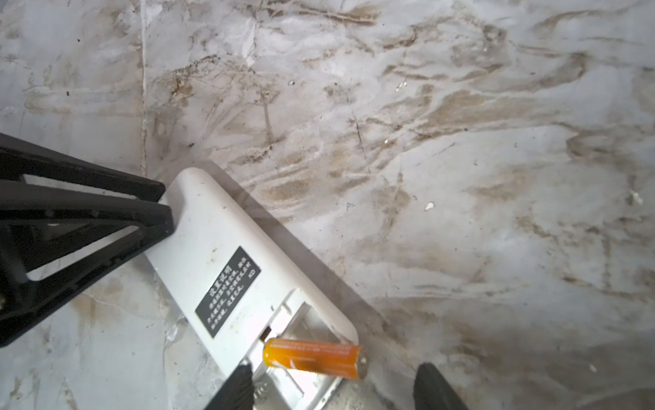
Query: I'm trying to figure out if the surface at (230, 19) or the surface at (435, 303) is closer to the camera. Which?
Result: The surface at (435, 303) is the nearer one.
Query: I'm trying to figure out if the surface at (542, 157) or the surface at (414, 37) is closer to the camera. Which?
Result: The surface at (542, 157) is the nearer one.
Query: What's the straight distance from the surface at (435, 303) over to the surface at (230, 19)?
Result: Roughly 8.2 in in a straight line.
Query: How far does the surface at (570, 155) sit from the surface at (542, 157)?
Result: The distance is about 0.4 in.
Query: Less than 2 in from the camera: is that where the surface at (542, 10) is? Write 1 for yes and 0 for no.
Result: 0
